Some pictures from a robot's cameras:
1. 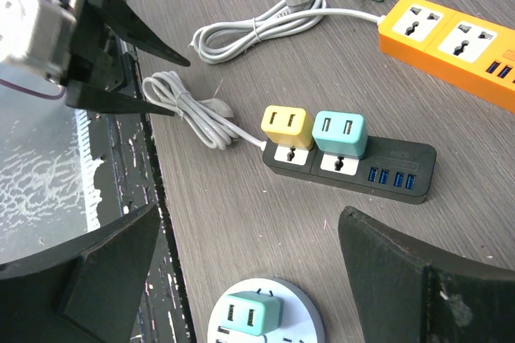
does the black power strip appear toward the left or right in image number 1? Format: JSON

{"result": "right"}

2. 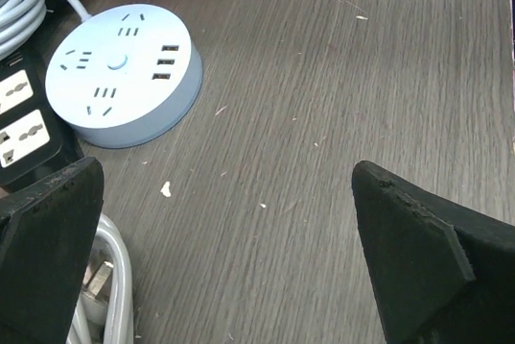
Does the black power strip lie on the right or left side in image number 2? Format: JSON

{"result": "left"}

